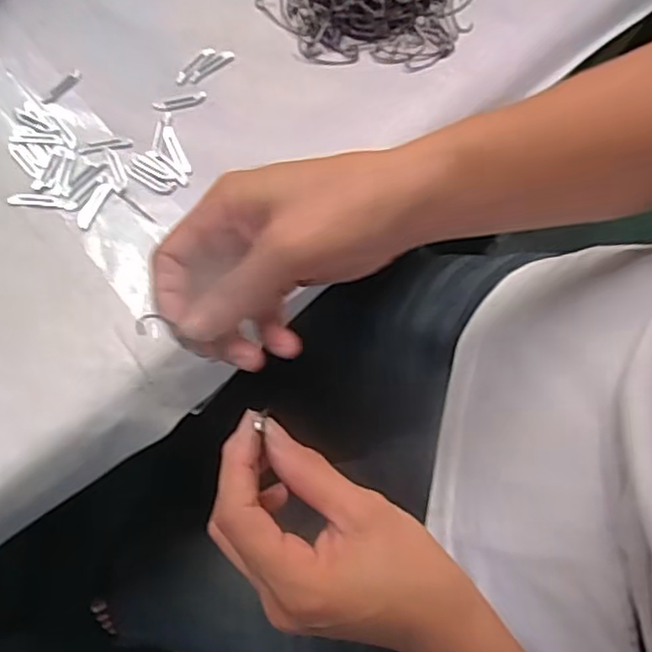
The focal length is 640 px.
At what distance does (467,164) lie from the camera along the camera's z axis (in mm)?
287

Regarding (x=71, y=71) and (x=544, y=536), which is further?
(x=71, y=71)

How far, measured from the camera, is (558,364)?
1.227 feet

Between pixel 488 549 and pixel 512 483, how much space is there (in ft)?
0.13

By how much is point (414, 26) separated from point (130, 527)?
47.0 cm

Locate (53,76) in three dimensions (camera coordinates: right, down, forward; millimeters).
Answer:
(-184, -165, 421)

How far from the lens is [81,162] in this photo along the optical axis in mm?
402

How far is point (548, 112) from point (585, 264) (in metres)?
0.14

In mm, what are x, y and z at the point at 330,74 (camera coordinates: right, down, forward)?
(-1, -169, 460)

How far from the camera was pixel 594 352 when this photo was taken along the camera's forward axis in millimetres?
365

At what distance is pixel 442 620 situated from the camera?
0.827 ft

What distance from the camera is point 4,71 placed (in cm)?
41.9

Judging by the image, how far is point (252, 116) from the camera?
44.7 centimetres

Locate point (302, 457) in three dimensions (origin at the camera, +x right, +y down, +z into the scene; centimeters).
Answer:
(-1.1, 5.8, 27.3)

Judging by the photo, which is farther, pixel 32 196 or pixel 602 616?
pixel 32 196

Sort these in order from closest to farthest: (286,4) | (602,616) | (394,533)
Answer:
(394,533) → (602,616) → (286,4)

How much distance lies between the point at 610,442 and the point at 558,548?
2.35 inches

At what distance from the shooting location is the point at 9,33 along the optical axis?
0.43m

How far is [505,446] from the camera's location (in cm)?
36.8

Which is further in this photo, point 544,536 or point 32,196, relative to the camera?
point 32,196

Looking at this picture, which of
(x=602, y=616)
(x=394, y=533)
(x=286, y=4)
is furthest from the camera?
(x=286, y=4)

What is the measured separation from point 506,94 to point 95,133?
0.28m
